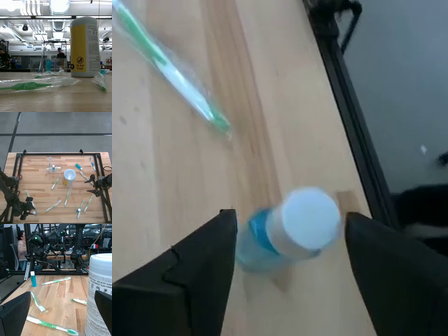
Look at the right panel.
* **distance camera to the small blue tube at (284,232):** 10 cm
